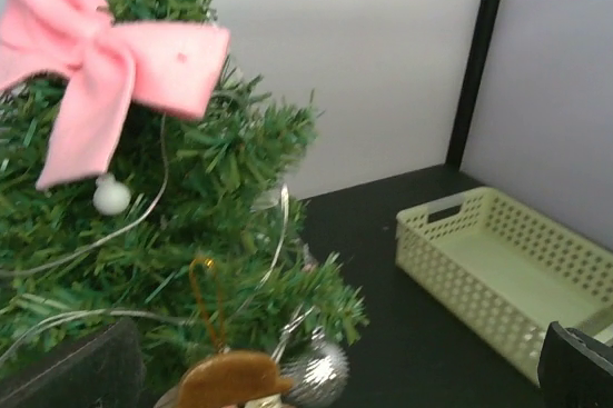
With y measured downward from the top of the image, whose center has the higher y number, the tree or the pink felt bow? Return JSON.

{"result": "the tree"}

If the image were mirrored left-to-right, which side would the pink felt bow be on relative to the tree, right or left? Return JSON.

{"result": "right"}

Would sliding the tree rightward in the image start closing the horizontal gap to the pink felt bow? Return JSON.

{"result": "no"}

